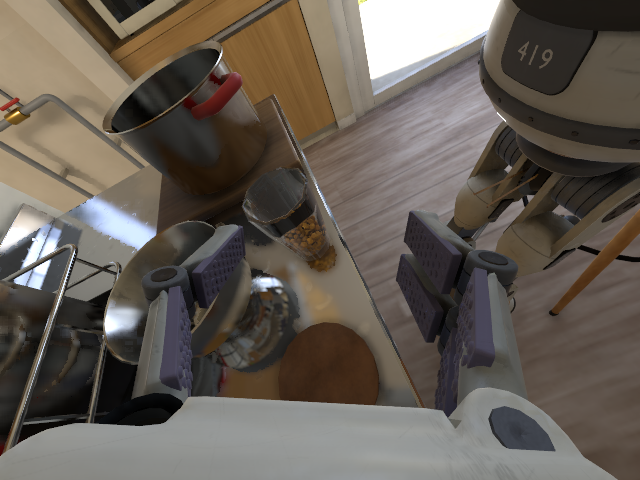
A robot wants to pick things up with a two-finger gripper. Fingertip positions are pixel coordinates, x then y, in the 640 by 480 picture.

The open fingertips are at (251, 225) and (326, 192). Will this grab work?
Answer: Yes

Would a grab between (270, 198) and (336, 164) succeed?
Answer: No

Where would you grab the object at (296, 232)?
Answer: [[253, 238], [322, 187]]

